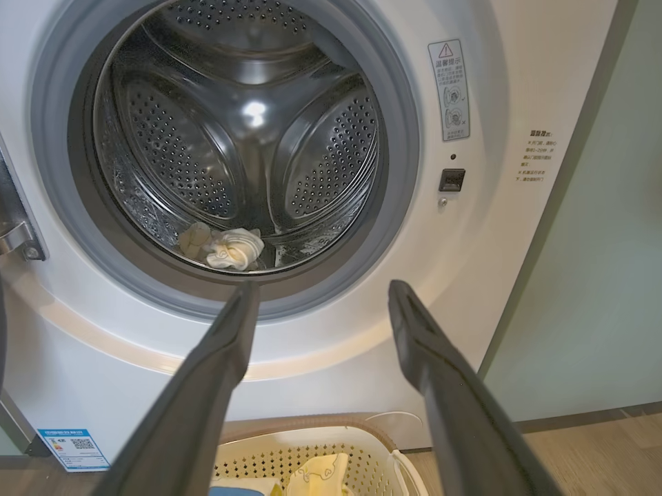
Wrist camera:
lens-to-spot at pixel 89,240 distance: 30.8 centimetres.
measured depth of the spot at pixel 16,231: 28.2 centimetres.
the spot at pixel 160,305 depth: 36.3 centimetres.
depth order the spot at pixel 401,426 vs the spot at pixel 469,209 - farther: The spot at pixel 401,426.
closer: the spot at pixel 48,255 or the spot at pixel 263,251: The spot at pixel 48,255.
